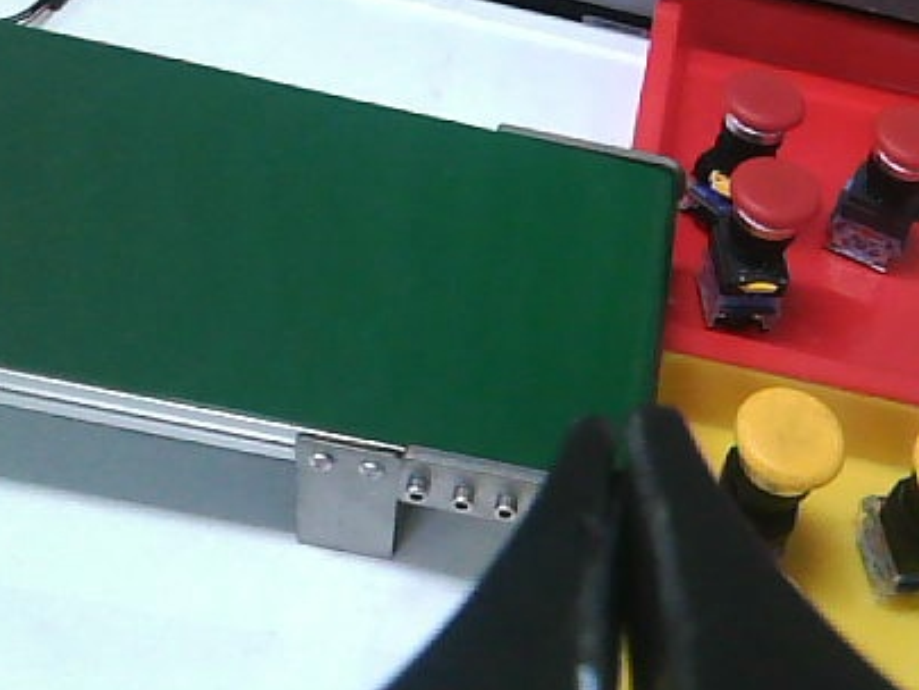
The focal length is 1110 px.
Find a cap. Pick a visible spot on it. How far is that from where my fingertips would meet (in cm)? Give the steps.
Where the fingertips would meet: at (650, 502), depth ~ 11.7 cm
Cap: at (788, 432), depth ~ 37.3 cm
Ahead = object depth - fingertip depth = 37.3 - 11.7 = 25.6 cm
Right of the fingertips ~ 5.3 cm
Down from the fingertips ~ 4.7 cm
Total distance = sqrt(ahead**2 + right**2 + down**2) = sqrt(25.6**2 + 5.3**2 + 4.7**2) = 26.6 cm
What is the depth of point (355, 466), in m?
0.35
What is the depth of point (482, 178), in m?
0.43
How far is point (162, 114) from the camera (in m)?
0.42
